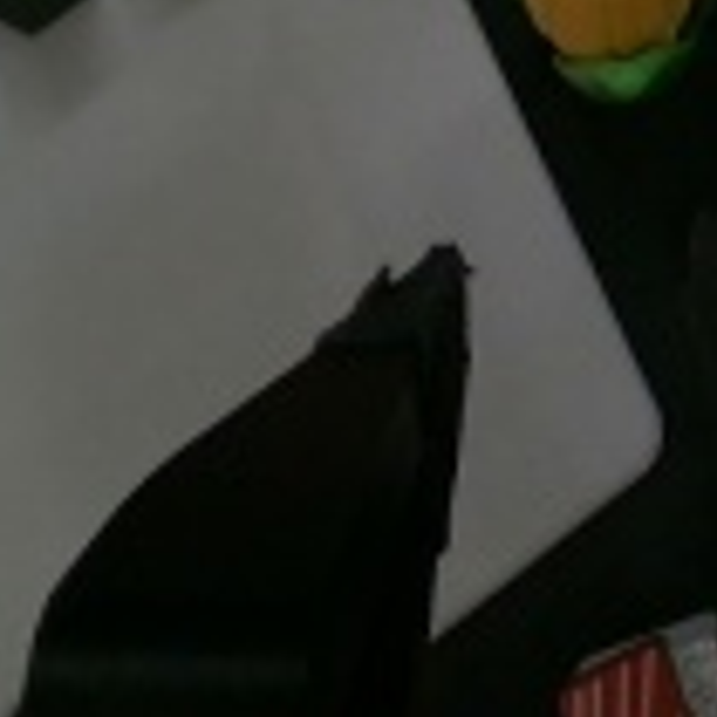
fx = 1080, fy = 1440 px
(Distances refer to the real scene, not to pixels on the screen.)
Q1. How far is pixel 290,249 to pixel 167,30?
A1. around 61mm

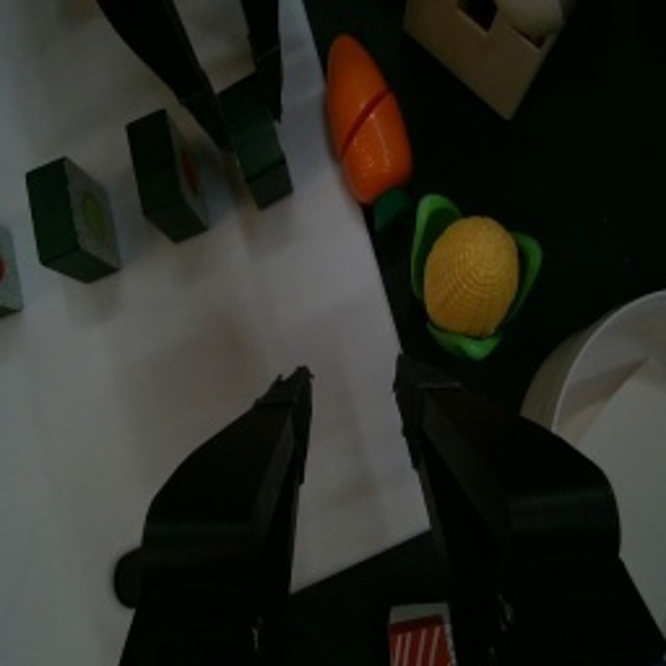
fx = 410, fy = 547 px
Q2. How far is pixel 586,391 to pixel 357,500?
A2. around 140mm

